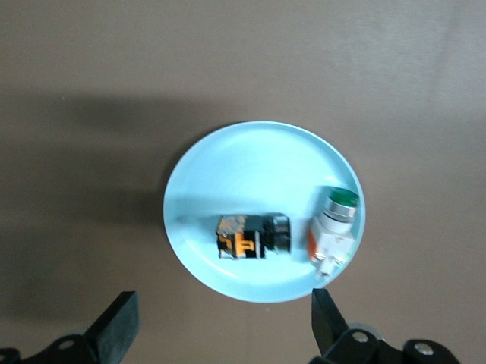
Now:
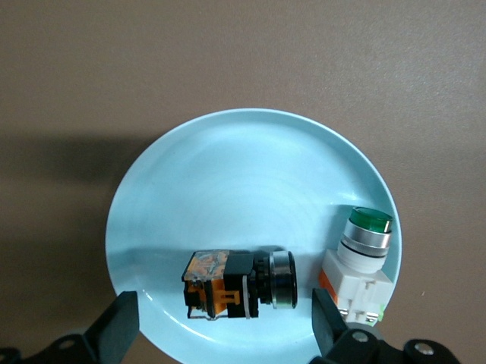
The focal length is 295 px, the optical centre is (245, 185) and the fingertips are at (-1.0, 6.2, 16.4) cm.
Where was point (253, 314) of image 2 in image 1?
[262, 256]
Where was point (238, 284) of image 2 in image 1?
[252, 237]
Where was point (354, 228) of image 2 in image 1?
[331, 203]
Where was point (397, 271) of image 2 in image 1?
[359, 231]
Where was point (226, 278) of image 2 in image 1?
[245, 233]
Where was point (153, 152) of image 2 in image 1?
[196, 148]
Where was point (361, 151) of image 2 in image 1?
[340, 152]
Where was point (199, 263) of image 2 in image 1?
[226, 223]
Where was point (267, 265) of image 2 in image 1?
[272, 225]
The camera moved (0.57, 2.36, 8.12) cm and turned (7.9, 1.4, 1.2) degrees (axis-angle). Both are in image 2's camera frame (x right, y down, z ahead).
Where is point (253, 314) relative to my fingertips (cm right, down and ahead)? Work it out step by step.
Match in image 1: (262, 256)
Lens distortion: small
Without the rotation = (262, 256) rotated by (-7.9, -1.4, -1.2) degrees = (257, 300)
Parallax in y = 300 − 314 = -14 px
Pixels from centre = 300 − 185 = 115 px
Depth = (focal length × move down − pixels from centre × move ahead) ÷ parallax = (295 × 2.36 − 115 × 8.12) ÷ (-14) = (696.2 − 933.8) ÷ (-14) = -237.6 ÷ (-14) = 17.0 cm
Right of the camera = (x − centre x) × depth ÷ focal length = (253 − 245) × 17.0 ÷ 295 = 0.5 cm
Down from the camera = (y − centre y) × depth ÷ focal length = (314 − 185) × 17.0 ÷ 295 = 7.4 cm
From the fingertips = (right, down, depth) − fingertips = (0.5, 7.4, 17.0) − (-1.0, 6.2, 16.4) = (1.5, 1.2, 0.6) cm
Is that point where the fingertips would close? maybe
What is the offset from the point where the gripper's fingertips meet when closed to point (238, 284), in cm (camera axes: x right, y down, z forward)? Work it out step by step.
Match in image 1: (252, 237)
Lens distortion: small
Without the rotation = (252, 237) rotated by (-7.9, -1.4, -1.2) degrees = (246, 280)
Parallax in x = 246 − 238 = 8 px, too small to triangulate
Estimated depth ≈ 16.9 cm
Right of the camera = (x − centre x) × depth ÷ focal length = (238 − 245) × 16.9 ÷ 295 = -0.4 cm
Down from the camera = (y − centre y) × depth ÷ focal length = (284 − 185) × 16.9 ÷ 295 = 5.7 cm
From the fingertips = (right, down, depth) − fingertips = (-0.4, 5.7, 16.9) − (-1.0, 6.2, 16.4) = (0.6, -0.5, 0.5) cm
Is that point where the fingertips would close? maybe
